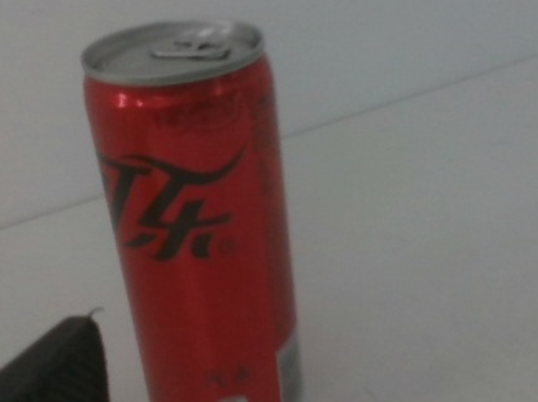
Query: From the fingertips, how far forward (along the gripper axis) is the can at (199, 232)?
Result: 9.5 centimetres
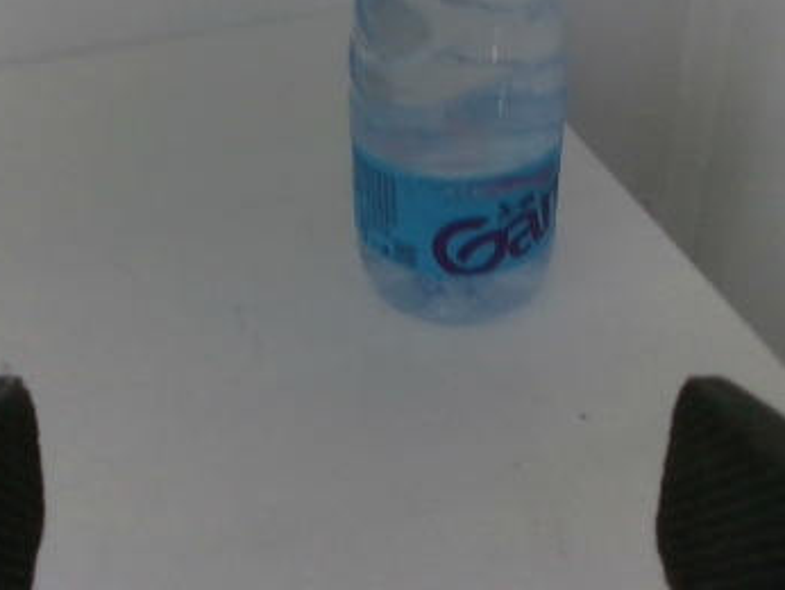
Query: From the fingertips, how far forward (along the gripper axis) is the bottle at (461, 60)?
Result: 17.2 centimetres
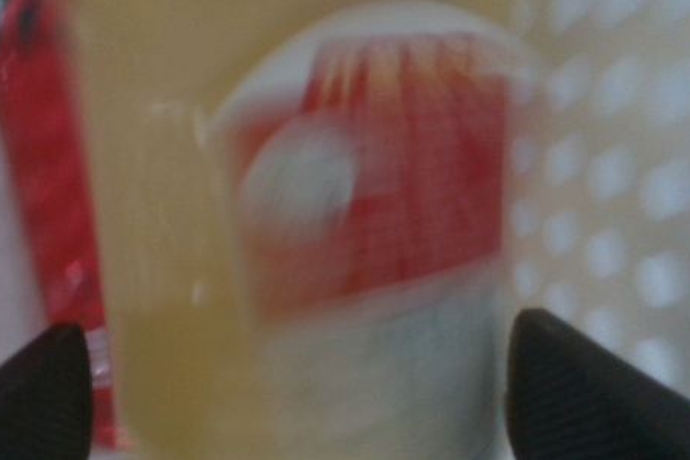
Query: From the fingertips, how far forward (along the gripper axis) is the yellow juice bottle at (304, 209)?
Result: 8.4 centimetres
